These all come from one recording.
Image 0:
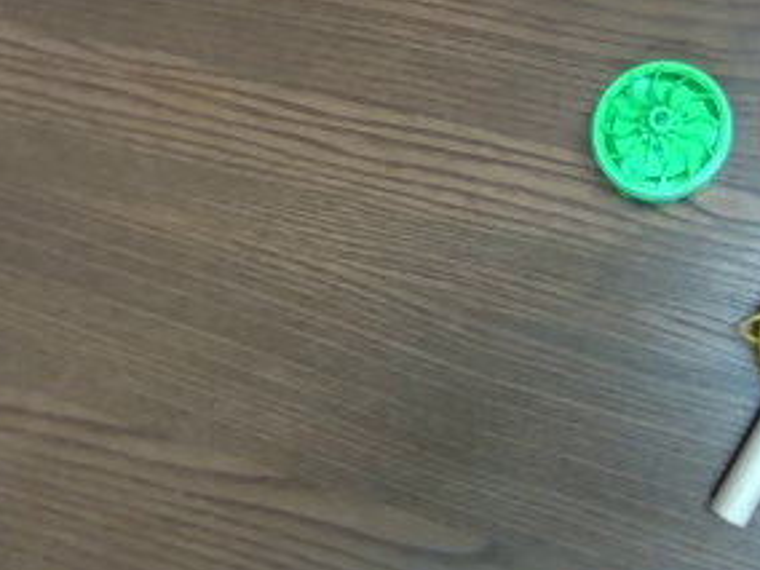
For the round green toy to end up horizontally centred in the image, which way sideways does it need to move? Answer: left
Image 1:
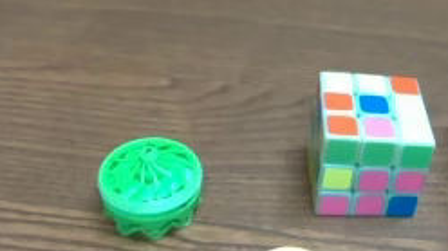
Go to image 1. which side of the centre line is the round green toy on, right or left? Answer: left
